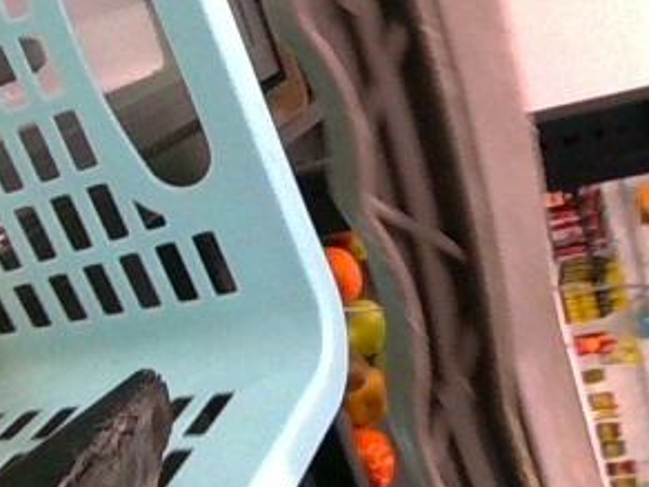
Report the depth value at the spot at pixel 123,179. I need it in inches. Maybe 12.7 in.
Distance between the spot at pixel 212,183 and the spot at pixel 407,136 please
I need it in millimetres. roughly 231 mm
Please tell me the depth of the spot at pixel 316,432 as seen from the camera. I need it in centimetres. Depth: 29.9 cm.
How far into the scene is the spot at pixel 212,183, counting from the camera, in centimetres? I'd estimate 31.8 cm.
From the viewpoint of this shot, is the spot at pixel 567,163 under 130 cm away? Yes
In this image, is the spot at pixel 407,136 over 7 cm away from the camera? Yes
